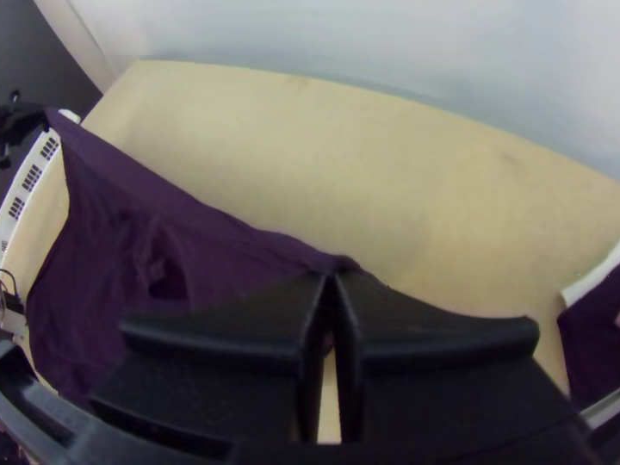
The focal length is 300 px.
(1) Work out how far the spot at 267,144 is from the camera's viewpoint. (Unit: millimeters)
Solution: Roughly 353 millimeters
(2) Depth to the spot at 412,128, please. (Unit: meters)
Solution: Roughly 0.309 meters
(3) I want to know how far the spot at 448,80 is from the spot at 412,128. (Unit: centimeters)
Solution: Roughly 10.4 centimeters
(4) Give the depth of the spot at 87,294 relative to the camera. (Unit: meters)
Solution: Roughly 0.322 meters
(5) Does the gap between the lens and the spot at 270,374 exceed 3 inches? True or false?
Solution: False
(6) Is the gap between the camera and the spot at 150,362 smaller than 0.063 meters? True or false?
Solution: True
